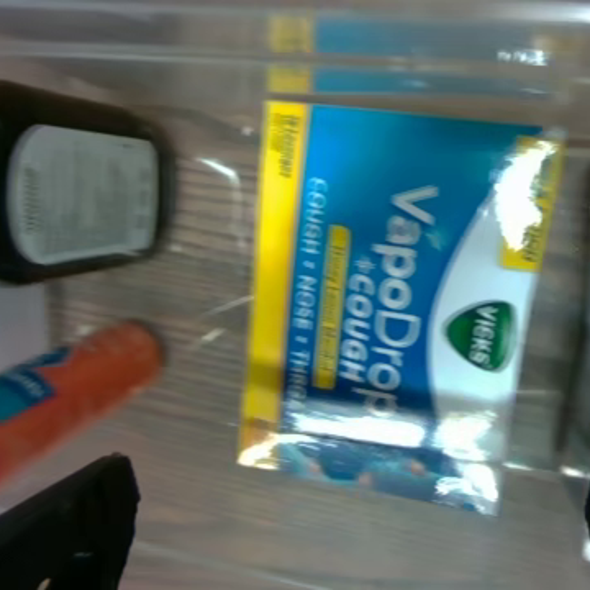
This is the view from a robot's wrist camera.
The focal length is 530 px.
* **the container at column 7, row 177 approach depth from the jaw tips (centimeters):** 6.2
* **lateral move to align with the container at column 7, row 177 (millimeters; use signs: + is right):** -88
